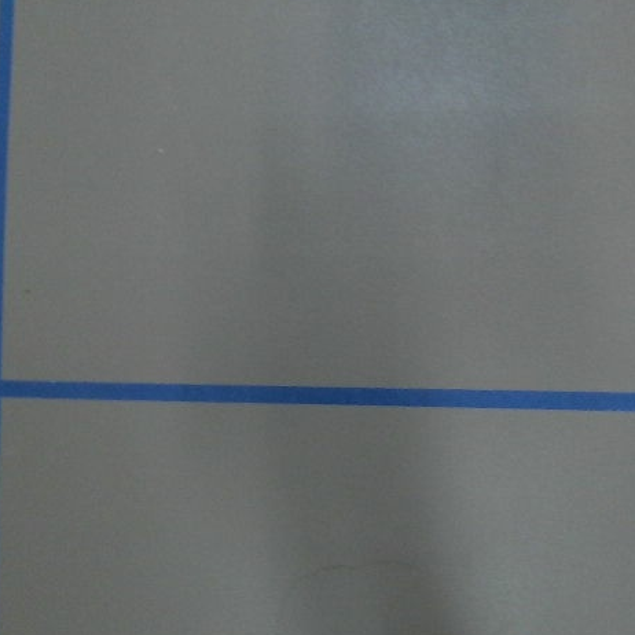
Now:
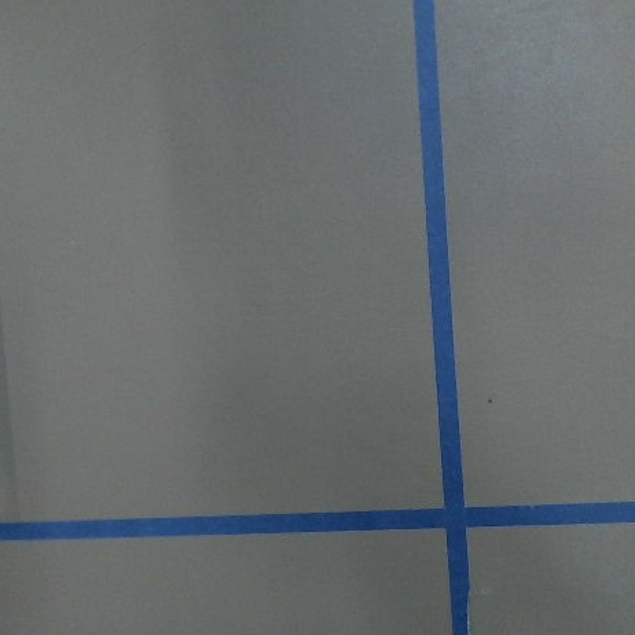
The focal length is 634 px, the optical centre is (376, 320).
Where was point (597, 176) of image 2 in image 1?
[127, 111]
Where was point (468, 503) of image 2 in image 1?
[3, 376]
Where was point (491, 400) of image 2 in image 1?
[29, 290]
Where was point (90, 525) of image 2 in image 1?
out of view
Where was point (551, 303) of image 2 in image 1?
[83, 212]
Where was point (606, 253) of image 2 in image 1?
[129, 174]
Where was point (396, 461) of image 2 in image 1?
out of view
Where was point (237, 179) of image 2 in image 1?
out of view
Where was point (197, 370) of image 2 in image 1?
out of view
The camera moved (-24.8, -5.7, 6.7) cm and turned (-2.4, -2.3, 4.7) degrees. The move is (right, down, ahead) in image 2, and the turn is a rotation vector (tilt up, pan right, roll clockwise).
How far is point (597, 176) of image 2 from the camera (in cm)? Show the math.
Same point in image 1: (127, 111)
Lens distortion: small
Corrected for the turn = (127, 111) rotated by (2.4, 2.3, -4.7) degrees = (135, 105)
Shift in x = 135 − 597 = -462 px
Pixels from centre = 135 − 376 = -241 px
Depth = (focal length × move right − pixels from centre × move ahead) ÷ shift = (634 × (-24.8) − (-241) × 6.7) ÷ (-462) = (-15723.2 − (-1614.7)) ÷ (-462) = -14108.5 ÷ (-462) = 30.5 cm
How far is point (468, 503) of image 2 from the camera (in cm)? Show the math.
Same point in image 1: (3, 376)
Lens distortion: small
Corrected for the turn = (3, 376) rotated by (2.4, 2.3, -4.7) degrees = (42, 377)
Shift in x = 42 − 468 = -426 px
Pixels from centre = 42 − 376 = -334 px
Depth = (focal length × move right − pixels from centre × move ahead) ÷ shift = (634 × (-24.8) − (-334) × 6.7) ÷ (-426) = (-15723.2 − (-2237.8)) ÷ (-426) = -13485.4 ÷ (-426) = 31.7 cm
